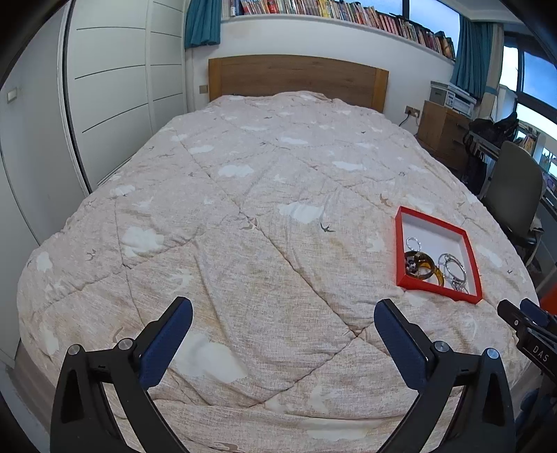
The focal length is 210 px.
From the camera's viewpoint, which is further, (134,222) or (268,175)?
(268,175)

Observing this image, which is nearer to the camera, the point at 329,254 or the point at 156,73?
the point at 329,254

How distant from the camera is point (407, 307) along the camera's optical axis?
0.29 metres

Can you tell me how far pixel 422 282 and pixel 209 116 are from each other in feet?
4.27

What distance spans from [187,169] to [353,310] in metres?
0.60

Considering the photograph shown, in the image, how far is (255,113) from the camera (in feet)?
3.68

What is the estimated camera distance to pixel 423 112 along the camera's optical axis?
149.1 centimetres

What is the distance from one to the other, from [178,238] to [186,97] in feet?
6.36

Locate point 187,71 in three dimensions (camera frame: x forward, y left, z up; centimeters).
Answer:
(139.7, 89.5, 154.5)

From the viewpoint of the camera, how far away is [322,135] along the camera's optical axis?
91.2 centimetres

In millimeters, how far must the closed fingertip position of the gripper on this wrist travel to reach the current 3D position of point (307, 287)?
207

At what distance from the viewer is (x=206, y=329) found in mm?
271

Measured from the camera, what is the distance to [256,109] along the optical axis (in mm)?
1190

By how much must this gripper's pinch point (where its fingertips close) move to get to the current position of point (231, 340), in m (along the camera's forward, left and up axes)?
(0.132, 0.070, -0.105)

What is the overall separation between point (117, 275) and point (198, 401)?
0.878 ft

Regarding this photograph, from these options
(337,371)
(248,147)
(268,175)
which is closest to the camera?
(337,371)

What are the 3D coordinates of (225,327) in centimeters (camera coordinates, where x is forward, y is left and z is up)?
(27.6, 8.1, -12.6)

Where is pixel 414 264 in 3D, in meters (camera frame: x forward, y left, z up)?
(0.354, -0.251, -0.051)

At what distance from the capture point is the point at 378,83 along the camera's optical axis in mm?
1380

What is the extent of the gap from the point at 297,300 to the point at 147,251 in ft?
0.96

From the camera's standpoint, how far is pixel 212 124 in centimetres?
96.5

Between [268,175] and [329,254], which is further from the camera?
[268,175]

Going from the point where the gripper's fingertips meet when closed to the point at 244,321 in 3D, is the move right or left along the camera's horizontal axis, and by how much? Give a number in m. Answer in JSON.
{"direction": "left", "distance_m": 0.055}

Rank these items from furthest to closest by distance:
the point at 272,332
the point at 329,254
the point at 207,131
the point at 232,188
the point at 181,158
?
1. the point at 207,131
2. the point at 181,158
3. the point at 232,188
4. the point at 329,254
5. the point at 272,332

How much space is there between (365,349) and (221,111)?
141.0 cm

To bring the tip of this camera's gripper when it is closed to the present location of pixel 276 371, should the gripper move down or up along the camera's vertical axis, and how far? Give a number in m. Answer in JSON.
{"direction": "down", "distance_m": 0.135}

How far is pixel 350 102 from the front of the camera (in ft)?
5.03
